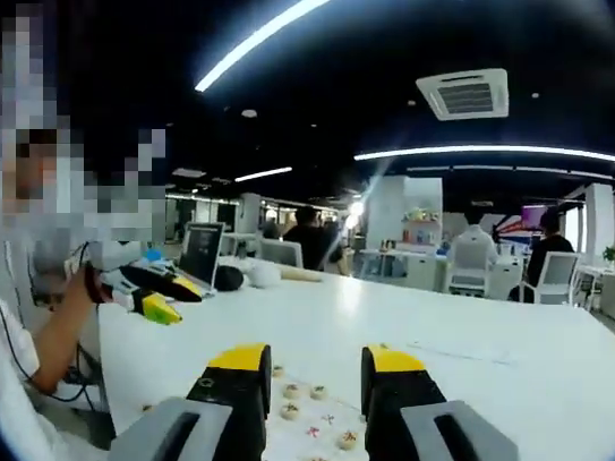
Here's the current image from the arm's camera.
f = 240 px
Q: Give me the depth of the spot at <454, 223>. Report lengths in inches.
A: 179.4 inches
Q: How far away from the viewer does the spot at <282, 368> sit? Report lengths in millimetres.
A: 374 millimetres
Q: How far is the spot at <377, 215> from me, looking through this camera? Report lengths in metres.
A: 5.226 metres
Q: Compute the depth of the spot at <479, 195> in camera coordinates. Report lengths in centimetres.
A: 449.9 centimetres
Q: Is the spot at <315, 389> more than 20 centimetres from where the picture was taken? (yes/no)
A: Yes
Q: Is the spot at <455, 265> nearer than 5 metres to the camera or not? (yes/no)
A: Yes
